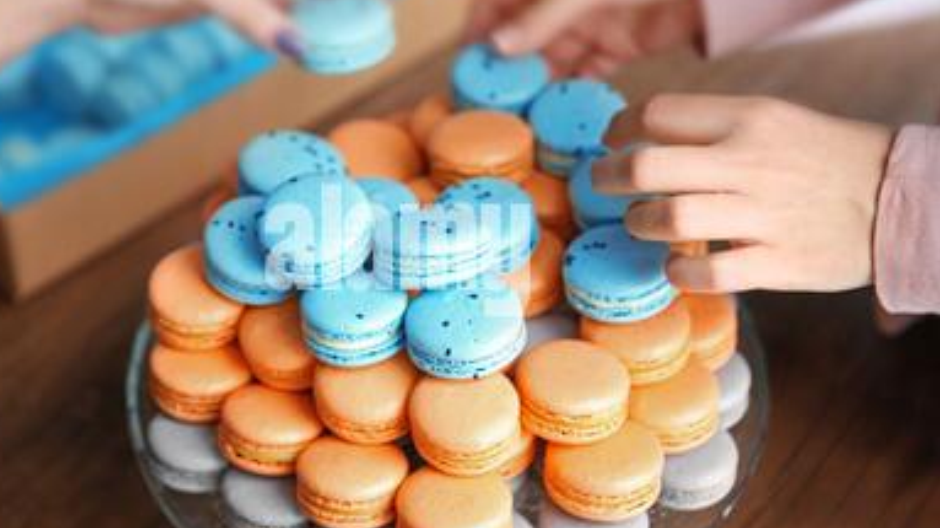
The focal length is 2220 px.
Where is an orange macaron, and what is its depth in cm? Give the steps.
Pixel: (607, 475)
Endpoints: (546, 487), (663, 460)
Span in the image = sqrt((663 - 546)**2 + (487 - 460)**2) = 120 px
Physical span ~ 4.5 cm
Distance = focal length * physical span / span in the image = 2220 * 4.5 / 120 = 83.2 cm
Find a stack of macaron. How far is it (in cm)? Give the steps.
Pixel: (438, 357)
Endpoints: (153, 278), (732, 445)
Span in the image = sqrt((732 - 153)**2 + (445 - 278)**2) = 603 px
Physical span ~ 23.0 cm
Distance = focal length * physical span / span in the image = 2220 * 23.0 / 603 = 84.7 cm
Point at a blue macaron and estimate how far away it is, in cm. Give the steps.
Pixel: (430, 249)
Endpoints: (374, 251), (492, 244)
Span in the image = sqrt((492 - 374)**2 + (251 - 244)**2) = 118 px
Physical span ~ 4.5 cm
Distance = focal length * physical span / span in the image = 2220 * 4.5 / 118 = 84.7 cm
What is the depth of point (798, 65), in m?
1.103
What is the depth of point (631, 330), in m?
0.851
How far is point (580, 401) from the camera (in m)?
0.823
